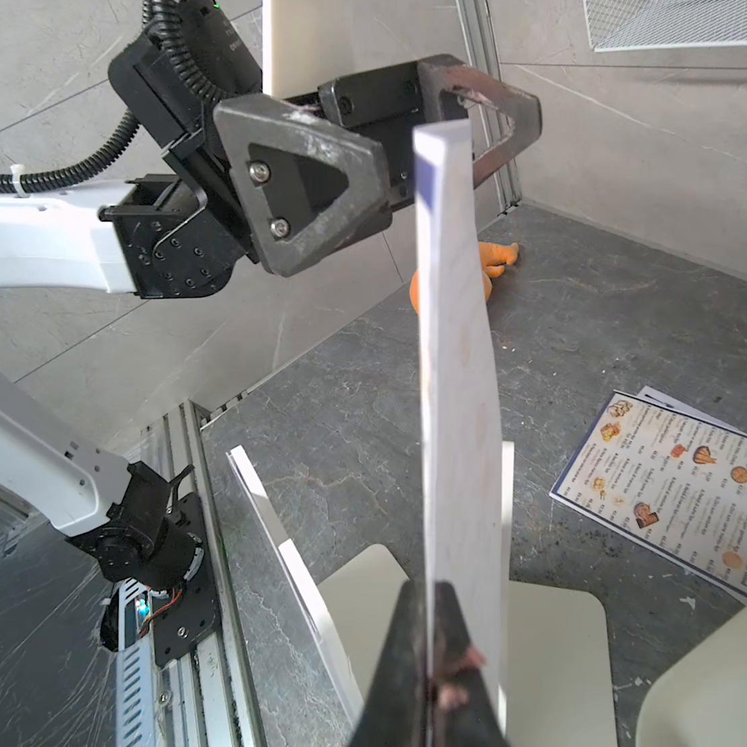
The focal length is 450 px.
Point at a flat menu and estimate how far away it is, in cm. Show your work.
Position in the image: (694, 484)
Endpoints: (663, 555), (732, 428)
Span in pixels = sqrt((732 - 663)^2 + (555 - 428)^2) = 145 px
Actual span ≈ 14.3 cm
Depth = focal length * actual span / span in pixels = 450 * 14.3 / 145 = 44.4 cm
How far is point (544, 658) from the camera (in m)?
0.367
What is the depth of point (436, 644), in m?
0.070
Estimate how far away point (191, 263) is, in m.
0.281
